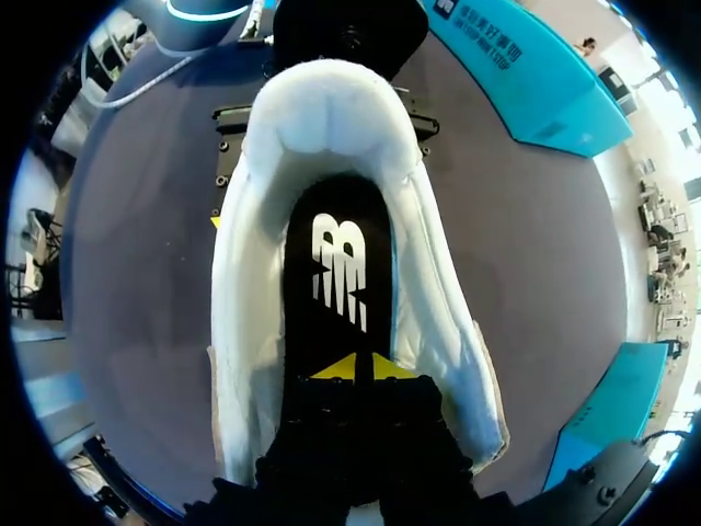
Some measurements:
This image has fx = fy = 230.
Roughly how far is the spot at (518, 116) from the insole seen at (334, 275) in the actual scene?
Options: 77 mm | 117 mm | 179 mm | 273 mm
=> 273 mm
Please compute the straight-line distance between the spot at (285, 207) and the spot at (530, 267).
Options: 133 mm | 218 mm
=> 218 mm
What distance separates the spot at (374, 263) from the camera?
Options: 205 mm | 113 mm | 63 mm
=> 113 mm
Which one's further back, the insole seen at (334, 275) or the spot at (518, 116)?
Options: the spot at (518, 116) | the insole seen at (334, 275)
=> the spot at (518, 116)
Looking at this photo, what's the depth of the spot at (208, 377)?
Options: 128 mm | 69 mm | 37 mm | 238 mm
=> 128 mm
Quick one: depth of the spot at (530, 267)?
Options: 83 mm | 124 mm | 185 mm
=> 185 mm
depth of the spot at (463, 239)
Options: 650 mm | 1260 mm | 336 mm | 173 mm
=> 173 mm
